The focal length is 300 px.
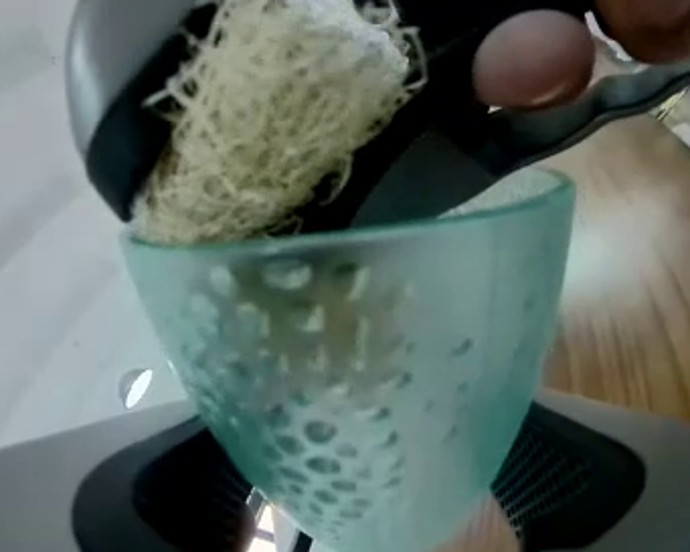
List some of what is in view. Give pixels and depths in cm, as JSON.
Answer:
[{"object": "cup", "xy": [357, 360], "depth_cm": 4.1}]

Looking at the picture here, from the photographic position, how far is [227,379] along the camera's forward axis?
4.6 cm

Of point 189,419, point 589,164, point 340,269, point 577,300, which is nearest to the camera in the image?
point 340,269

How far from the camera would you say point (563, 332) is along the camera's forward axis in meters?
0.26

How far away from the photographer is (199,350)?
0.150ft

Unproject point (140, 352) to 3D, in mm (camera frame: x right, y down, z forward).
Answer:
(-2966, 1165, 3994)

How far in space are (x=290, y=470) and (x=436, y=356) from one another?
3.6 cm

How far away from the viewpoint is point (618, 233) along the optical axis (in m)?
0.23

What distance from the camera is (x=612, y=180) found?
10.23 inches

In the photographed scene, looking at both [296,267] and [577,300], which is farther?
[577,300]

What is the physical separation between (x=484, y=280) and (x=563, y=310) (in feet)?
1.04

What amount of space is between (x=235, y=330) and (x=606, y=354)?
29.2 centimetres

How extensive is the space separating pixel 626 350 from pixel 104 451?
304 mm

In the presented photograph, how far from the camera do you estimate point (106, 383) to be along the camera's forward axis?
347.1cm

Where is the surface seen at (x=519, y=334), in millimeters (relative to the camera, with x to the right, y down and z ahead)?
(28, 10, 45)

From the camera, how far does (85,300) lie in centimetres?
305.0

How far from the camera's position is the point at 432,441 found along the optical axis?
0.156 ft

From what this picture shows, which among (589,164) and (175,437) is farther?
(589,164)
